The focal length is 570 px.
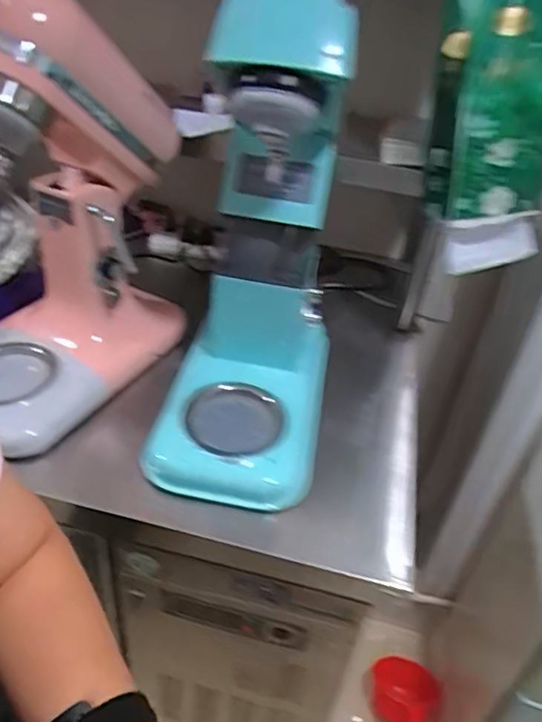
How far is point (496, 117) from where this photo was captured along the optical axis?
0.72 metres

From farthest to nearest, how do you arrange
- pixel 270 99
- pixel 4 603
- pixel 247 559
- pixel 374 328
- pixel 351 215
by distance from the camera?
pixel 351 215 → pixel 374 328 → pixel 247 559 → pixel 270 99 → pixel 4 603

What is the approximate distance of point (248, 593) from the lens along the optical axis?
0.72 metres

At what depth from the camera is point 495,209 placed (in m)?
0.81

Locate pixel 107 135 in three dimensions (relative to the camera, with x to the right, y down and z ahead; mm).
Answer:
(-218, -299, 747)

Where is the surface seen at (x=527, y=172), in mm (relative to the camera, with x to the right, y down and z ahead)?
(347, -256, 772)

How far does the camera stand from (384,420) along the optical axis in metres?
0.85

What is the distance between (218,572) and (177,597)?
0.332 feet

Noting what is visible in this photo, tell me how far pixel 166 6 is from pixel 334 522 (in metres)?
0.96

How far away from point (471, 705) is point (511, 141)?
1110 mm

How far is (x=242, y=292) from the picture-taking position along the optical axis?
0.82 meters

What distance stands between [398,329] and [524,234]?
0.30m

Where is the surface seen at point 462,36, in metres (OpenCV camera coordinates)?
(0.254, -0.430, 0.749)

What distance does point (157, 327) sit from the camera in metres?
0.94

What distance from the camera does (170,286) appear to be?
1237mm

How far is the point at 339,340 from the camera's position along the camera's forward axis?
1.01 m

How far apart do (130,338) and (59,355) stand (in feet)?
0.36

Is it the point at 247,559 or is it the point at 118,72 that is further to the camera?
the point at 118,72

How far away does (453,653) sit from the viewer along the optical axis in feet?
5.53

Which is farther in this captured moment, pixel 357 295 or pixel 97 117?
pixel 357 295

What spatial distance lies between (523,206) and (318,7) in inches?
16.30

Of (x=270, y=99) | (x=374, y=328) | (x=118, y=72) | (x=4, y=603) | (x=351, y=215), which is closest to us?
(x=4, y=603)

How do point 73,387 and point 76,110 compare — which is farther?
point 73,387
